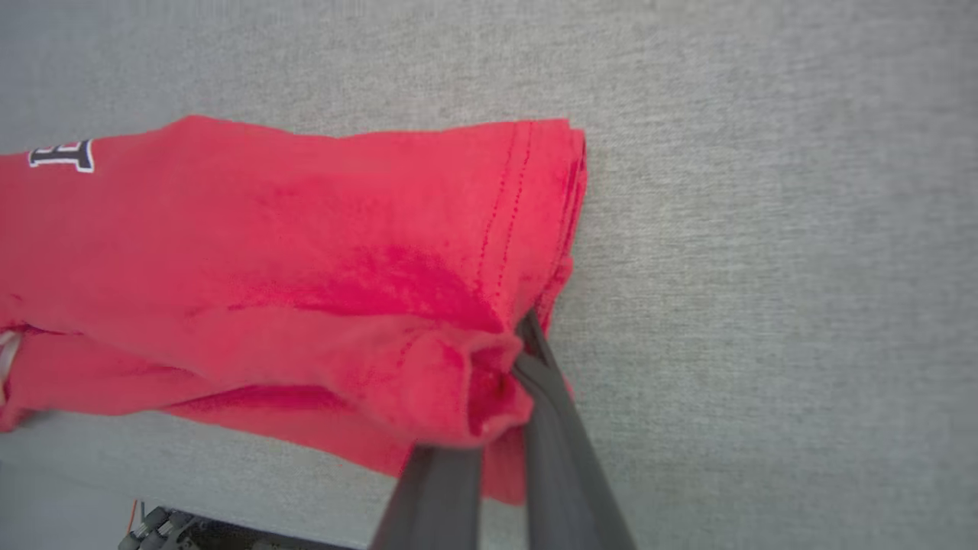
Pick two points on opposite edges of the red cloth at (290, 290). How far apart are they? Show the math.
True size ≈ 12.1 cm
Endpoints: (289, 440), (293, 135)
Size in pixels = √((293 - 289)² + (440 - 135)²) = 305 px
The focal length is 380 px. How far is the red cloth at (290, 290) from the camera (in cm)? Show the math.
Depth = focal length × true size / size in pixels = 380 × 12.1 / 305 = 15.1 cm
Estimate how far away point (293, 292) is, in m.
0.134
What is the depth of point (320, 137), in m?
0.148
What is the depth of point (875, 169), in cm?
10.5
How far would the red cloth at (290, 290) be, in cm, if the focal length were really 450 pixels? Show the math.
Depth = focal length × true size / size in pixels = 450 × 12.1 / 305 = 17.9 cm
